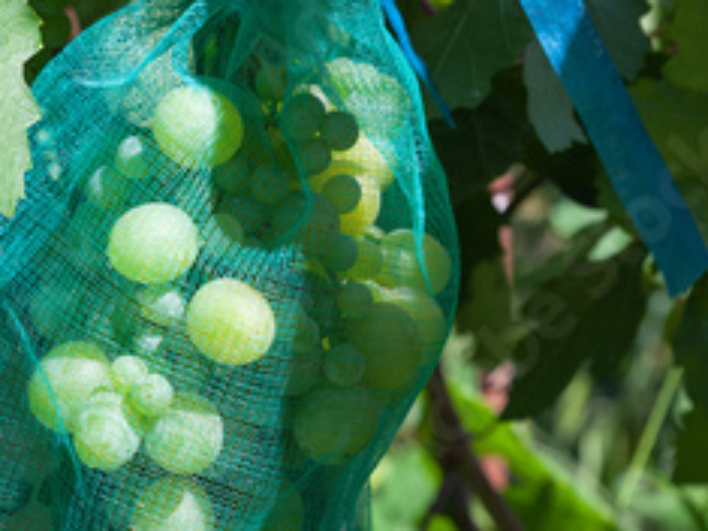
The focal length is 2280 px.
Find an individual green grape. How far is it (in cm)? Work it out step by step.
Location: (152, 242)
Opposite edges: (109, 251), (197, 233)
Size in the image = sqrt((197 - 109)^2 + (251 - 233)^2) = 90 px
True size: about 2.1 cm
Depth = focal length * true size / size in the image = 2280 * 2.1 / 90 = 53.2 cm
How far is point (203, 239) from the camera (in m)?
0.540
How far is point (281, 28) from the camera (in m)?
0.554
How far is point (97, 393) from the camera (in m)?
0.532
